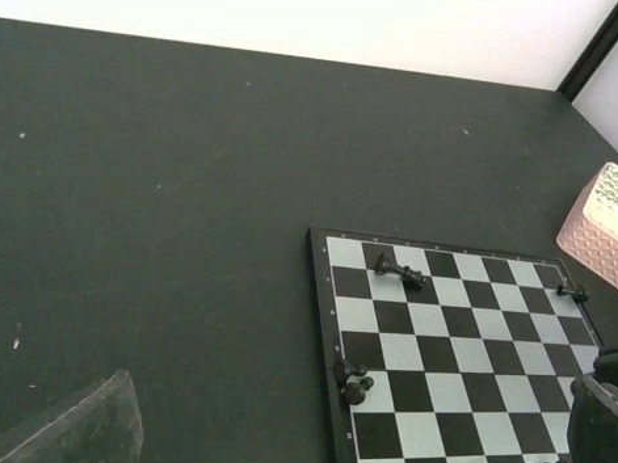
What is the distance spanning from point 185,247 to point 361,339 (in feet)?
0.518

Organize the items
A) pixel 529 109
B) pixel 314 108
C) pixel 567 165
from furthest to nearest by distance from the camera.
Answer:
pixel 529 109 → pixel 567 165 → pixel 314 108

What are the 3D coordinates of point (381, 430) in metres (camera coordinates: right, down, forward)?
(0.049, 0.134, 0.341)

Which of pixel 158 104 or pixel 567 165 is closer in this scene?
pixel 158 104

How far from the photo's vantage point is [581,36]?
2.794ft

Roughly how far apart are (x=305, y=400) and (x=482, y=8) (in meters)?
0.659

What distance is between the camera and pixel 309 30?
706mm

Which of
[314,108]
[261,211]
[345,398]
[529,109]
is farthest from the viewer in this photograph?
[529,109]

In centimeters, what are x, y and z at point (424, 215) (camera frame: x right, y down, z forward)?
(12.2, -1.7, 53.4)

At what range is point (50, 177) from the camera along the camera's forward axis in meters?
0.434

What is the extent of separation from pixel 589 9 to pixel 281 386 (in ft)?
2.691

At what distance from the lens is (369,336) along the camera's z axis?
39.1 cm

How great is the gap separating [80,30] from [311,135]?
0.282 m

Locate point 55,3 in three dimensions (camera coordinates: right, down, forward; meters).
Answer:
(-0.284, -0.257, 0.600)

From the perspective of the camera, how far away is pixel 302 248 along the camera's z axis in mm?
456

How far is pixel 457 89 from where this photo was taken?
2.518 feet

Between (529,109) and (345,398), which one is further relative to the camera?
(529,109)

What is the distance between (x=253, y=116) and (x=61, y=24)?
0.849 ft

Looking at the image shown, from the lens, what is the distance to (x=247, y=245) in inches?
17.30

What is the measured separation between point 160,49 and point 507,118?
0.493m

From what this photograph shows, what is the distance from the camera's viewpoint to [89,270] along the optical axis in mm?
384

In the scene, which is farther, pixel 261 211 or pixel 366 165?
pixel 366 165

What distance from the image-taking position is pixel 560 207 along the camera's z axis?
2.047 ft
